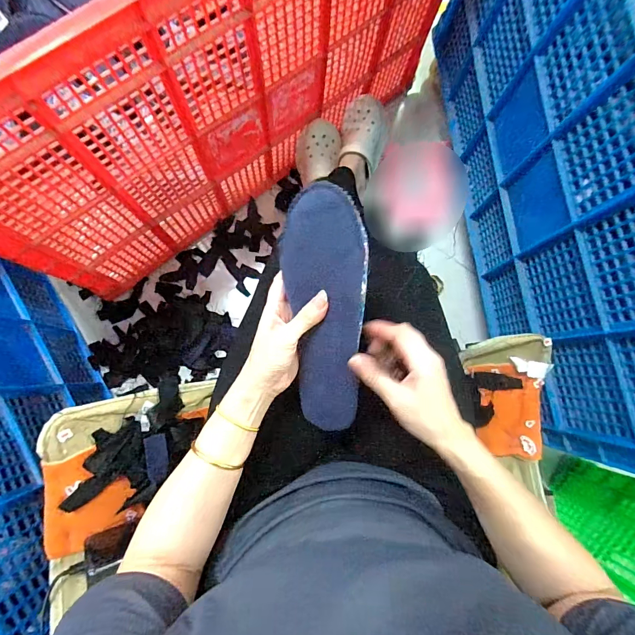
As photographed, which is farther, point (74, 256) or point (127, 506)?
point (74, 256)

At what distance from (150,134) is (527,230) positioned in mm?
655

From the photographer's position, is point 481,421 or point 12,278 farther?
point 12,278

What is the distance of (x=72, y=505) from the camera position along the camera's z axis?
421 millimetres

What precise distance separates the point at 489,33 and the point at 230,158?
56.2 cm

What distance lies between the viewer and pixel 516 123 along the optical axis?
64.0cm

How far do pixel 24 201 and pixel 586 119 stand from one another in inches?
31.22

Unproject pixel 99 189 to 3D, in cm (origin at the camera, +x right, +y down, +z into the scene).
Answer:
(-34.5, -20.3, 56.3)

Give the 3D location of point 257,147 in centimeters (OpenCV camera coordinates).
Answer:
(-12.6, -35.8, 74.8)

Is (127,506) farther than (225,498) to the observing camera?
Yes

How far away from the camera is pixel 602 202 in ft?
1.58

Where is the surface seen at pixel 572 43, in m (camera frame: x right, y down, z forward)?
(0.364, -0.391, 0.507)

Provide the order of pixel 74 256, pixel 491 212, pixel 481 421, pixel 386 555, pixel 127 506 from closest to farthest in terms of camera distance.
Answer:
pixel 386 555 < pixel 127 506 < pixel 481 421 < pixel 74 256 < pixel 491 212

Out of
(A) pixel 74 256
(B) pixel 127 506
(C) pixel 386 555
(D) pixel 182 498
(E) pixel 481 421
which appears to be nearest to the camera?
(C) pixel 386 555

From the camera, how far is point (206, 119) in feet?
1.96

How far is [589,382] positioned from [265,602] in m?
0.55

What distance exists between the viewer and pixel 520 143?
63.0 cm

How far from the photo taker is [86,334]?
81.3cm

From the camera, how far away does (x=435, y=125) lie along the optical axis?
1016 millimetres

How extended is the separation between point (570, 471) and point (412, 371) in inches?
29.94

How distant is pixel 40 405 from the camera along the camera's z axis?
591mm

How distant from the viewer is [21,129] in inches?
16.17

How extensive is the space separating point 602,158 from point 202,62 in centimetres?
56.9
